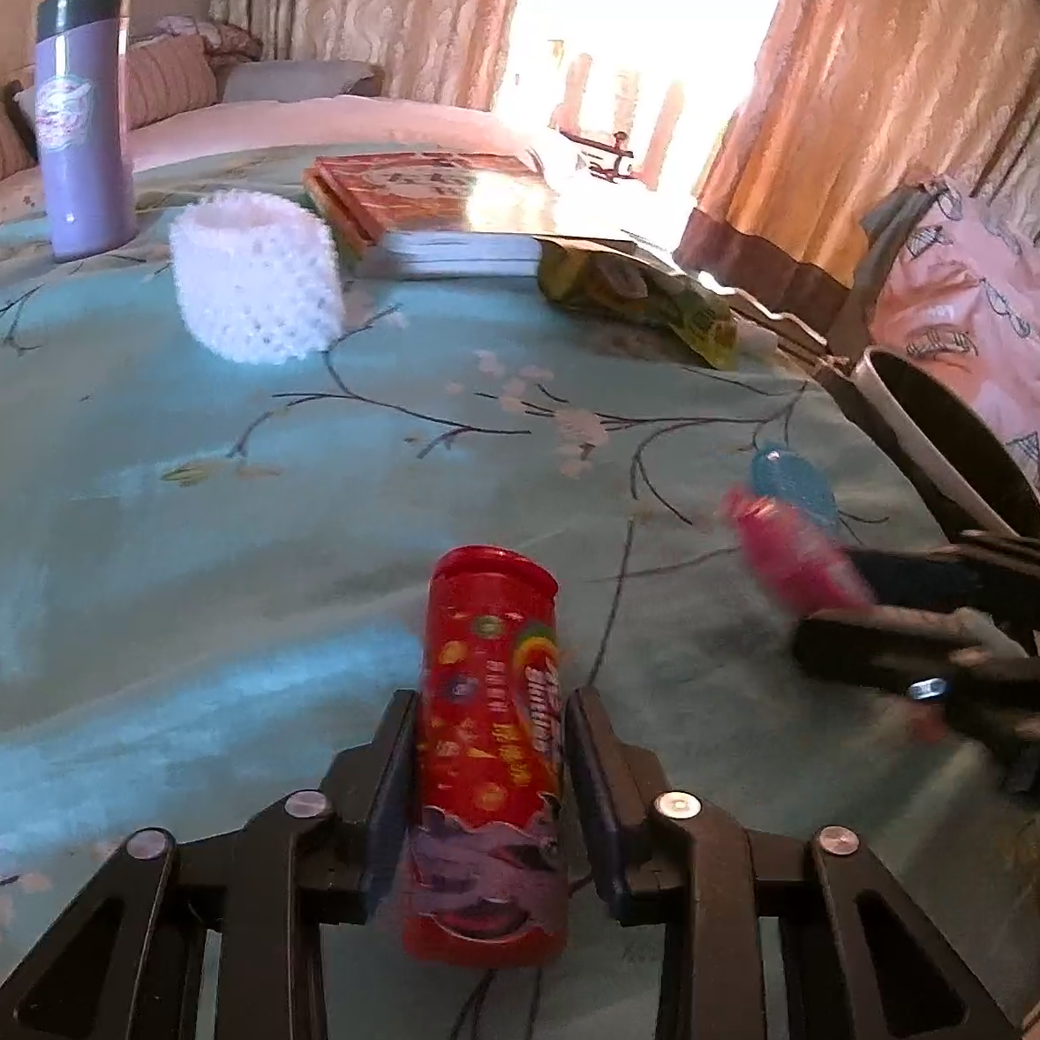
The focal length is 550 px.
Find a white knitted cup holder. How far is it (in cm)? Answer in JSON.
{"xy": [252, 262], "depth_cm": 15.6}
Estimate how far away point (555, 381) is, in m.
0.214
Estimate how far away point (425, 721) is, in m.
0.105
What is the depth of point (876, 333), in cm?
109.7
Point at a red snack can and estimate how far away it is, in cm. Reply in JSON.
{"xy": [488, 888], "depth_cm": 8.1}
